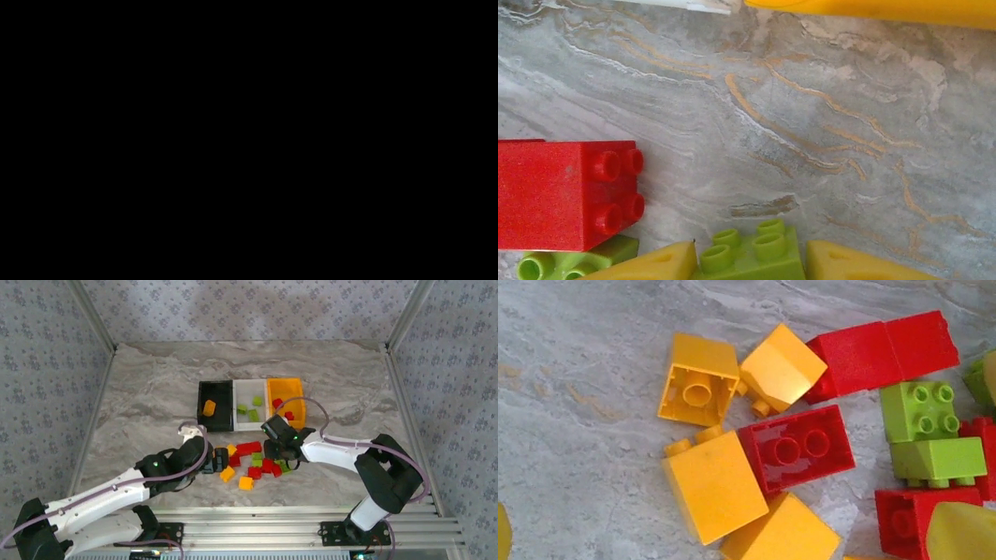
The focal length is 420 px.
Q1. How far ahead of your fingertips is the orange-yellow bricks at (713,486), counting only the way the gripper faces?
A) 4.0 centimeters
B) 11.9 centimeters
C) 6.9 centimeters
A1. C

